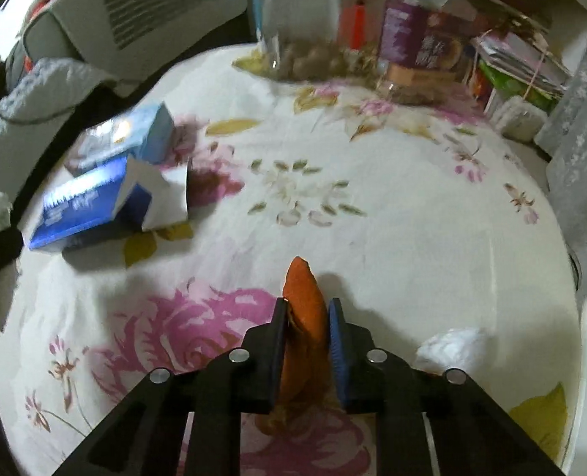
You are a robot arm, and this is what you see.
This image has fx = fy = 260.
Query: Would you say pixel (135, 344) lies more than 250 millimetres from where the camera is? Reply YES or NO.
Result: NO.
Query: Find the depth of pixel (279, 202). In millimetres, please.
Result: 173 millimetres.
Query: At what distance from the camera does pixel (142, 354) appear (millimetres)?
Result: 126 millimetres.
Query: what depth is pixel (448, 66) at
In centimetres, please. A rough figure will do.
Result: 19 centimetres.
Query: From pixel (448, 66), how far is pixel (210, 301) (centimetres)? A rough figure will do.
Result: 30 centimetres.
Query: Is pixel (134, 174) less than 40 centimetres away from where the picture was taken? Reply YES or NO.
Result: YES.
